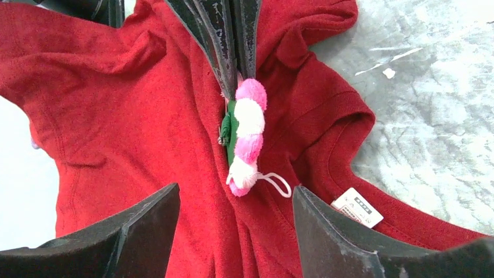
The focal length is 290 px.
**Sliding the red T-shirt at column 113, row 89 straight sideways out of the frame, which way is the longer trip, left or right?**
right

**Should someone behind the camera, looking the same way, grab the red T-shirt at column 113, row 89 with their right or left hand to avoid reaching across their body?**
left

